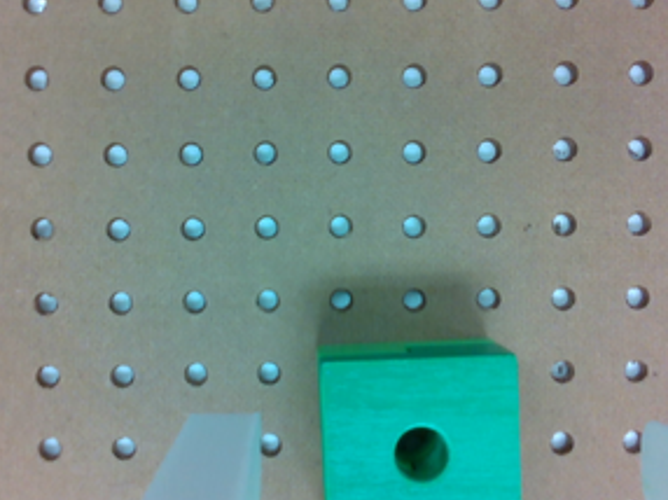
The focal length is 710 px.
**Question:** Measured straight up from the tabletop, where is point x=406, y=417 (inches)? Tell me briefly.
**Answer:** Measured up from the tabletop, point x=406, y=417 is at 1.2 in.

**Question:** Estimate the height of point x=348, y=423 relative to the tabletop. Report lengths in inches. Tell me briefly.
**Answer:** Measured up from the tabletop, point x=348, y=423 is at 1.2 in.

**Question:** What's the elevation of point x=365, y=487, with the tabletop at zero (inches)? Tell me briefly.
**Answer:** Measured up from the tabletop, point x=365, y=487 is at 1.2 in.

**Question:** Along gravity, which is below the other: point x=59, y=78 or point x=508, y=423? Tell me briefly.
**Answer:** Of point x=59, y=78 and point x=508, y=423, point x=59, y=78 is lower.

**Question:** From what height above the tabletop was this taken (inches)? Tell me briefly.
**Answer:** The lens's height over the tabletop is 9.4 in.

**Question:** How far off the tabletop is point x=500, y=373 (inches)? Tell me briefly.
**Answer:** Point x=500, y=373 is 1.2 in above the tabletop.

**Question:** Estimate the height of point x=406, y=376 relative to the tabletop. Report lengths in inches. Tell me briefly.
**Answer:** Point x=406, y=376 is 1.2 in above the tabletop.

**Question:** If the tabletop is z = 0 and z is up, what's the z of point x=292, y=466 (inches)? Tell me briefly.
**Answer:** Relative to the tabletop, the height of point x=292, y=466 is 0.0 in.

